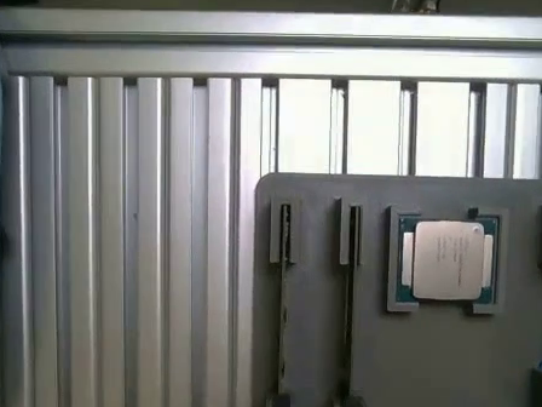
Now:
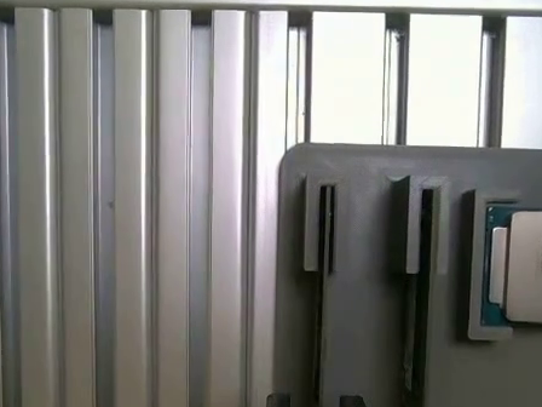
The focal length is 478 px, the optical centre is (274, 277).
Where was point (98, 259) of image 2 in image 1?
[126, 256]
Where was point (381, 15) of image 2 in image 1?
[328, 80]
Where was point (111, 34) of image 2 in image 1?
[136, 95]
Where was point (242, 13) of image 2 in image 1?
[229, 80]
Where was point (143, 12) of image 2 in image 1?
[159, 79]
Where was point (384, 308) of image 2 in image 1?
[329, 290]
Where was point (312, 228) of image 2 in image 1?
[276, 233]
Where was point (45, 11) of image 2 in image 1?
[89, 79]
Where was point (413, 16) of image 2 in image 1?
[351, 81]
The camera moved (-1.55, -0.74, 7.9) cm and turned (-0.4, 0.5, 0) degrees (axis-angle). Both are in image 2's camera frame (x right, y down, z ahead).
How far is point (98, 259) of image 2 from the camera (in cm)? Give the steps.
Match in image 1: (126, 256)
Lens distortion: small
Without the rotation = (126, 256) rotated by (0.4, -0.5, 0) degrees = (121, 253)
Disparity in x = 121 - 98 = 23 px
Pixels from centre = 121 - 274 = -153 px
Depth = (focal length * move right - pixels from centre * move ahead) / disparity = (478 * (-1.55) - (-153) * 7.9) / 23 = (-740.9 - (-1208.7)) / 23 = 467.8 / 23 = 20.3 cm
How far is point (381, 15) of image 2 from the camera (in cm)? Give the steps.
Match in image 1: (328, 80)
Lens distortion: small
Without the rotation = (328, 80) rotated by (0.4, -0.5, 0) degrees = (324, 76)
Disparity in y = 76 - 15 = 61 px
Pixels from centre = 76 - 277 = -201 px
Depth = (focal length * move down - pixels from centre * move ahead) / disparity = (478 * (-0.74) - (-201) * 7.9) / 61 = (-353.72 - (-1587.9)) / 61 = 1234.18 / 61 = 20.2 cm
